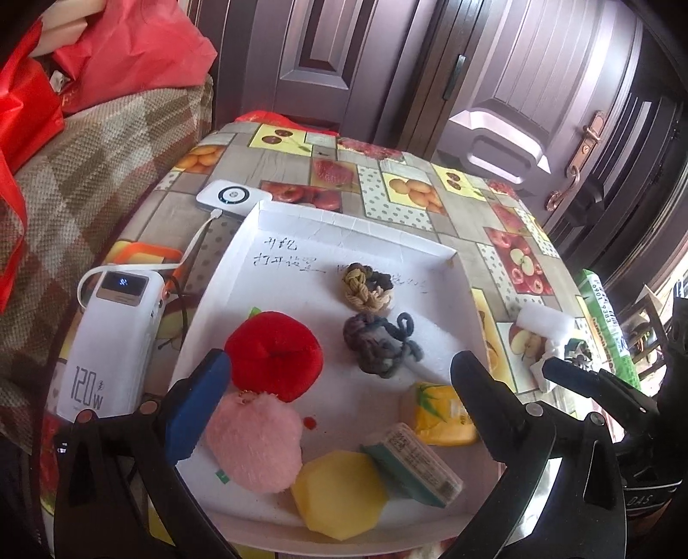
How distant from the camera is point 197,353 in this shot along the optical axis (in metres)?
0.173

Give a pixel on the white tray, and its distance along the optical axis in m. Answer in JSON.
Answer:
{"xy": [357, 224], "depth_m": 0.298}

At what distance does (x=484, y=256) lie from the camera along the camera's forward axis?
397mm

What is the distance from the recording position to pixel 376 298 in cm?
25.2

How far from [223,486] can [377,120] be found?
88.2 cm

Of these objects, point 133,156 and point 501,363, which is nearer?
point 501,363

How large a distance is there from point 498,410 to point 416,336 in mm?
171

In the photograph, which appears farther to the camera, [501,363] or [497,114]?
[497,114]

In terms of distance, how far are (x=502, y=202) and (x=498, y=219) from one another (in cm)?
10.1

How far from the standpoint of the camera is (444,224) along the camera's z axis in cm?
42.1

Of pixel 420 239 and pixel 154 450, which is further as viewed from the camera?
pixel 420 239

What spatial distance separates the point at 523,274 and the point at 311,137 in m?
0.502

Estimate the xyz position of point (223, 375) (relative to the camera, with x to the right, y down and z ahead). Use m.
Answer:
(-0.049, 0.039, 0.098)

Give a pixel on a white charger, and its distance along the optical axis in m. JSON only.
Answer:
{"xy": [234, 198], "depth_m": 0.309}

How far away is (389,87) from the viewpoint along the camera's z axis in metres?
0.612

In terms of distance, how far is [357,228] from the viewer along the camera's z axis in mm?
300

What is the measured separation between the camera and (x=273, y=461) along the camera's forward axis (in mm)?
125

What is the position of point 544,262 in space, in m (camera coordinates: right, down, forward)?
(0.430, -0.039, 0.435)

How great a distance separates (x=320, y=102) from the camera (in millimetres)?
678
